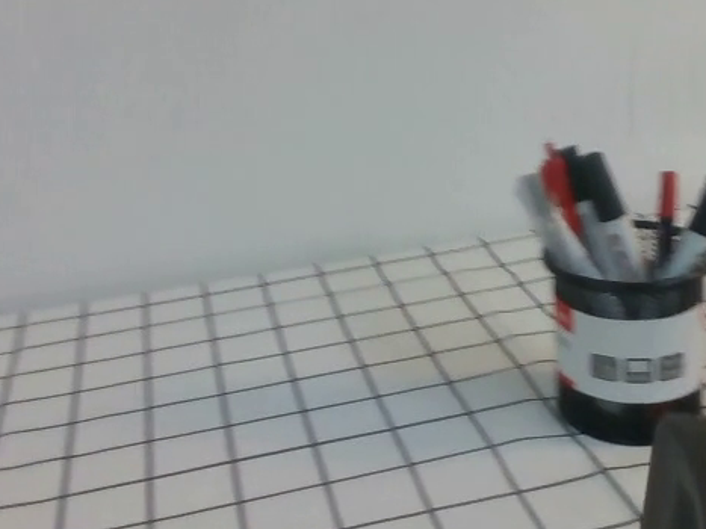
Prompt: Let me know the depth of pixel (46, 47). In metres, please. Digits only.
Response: 0.696

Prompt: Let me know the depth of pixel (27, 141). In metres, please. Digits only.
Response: 0.721

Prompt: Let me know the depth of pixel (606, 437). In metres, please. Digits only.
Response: 0.510

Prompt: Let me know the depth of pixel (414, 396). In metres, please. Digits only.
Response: 0.577

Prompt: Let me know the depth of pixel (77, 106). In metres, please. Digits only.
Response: 0.716

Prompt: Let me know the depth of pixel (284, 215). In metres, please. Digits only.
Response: 0.776

